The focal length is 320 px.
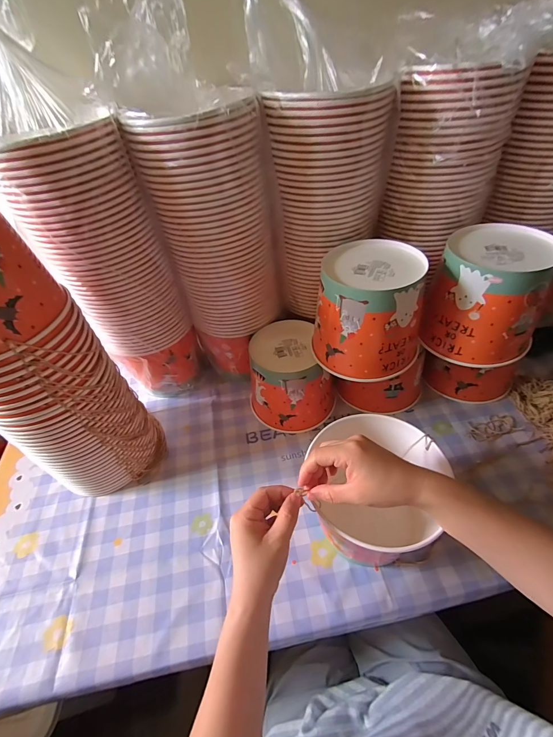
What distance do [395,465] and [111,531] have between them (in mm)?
431

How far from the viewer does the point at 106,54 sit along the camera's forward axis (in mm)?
327

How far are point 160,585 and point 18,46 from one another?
2.102 feet

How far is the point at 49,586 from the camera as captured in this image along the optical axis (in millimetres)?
427

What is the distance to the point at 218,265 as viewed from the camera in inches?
18.43

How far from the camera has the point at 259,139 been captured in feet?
1.35

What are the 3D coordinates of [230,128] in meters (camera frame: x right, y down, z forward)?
(-0.050, -0.259, 0.370)

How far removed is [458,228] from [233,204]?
0.32m

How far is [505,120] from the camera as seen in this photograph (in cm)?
39.7

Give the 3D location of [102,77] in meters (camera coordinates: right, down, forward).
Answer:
(-0.173, -0.288, 0.342)

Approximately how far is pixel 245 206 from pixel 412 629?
634 mm

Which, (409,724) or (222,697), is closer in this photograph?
(222,697)

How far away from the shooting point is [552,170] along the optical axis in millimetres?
447

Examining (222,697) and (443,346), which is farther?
(443,346)

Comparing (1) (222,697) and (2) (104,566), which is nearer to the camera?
(1) (222,697)

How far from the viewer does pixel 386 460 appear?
0.984 ft

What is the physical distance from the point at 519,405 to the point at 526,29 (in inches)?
19.23

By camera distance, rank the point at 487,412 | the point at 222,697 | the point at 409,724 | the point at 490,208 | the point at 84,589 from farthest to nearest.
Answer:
the point at 487,412
the point at 490,208
the point at 84,589
the point at 409,724
the point at 222,697

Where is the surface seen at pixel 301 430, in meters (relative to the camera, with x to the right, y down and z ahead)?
(0.045, 0.113, 0.570)

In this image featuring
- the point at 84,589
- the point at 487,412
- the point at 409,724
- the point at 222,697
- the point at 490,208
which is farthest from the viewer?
the point at 487,412

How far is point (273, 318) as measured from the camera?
0.59 metres

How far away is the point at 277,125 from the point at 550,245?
359mm

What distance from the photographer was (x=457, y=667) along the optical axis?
41.6 centimetres
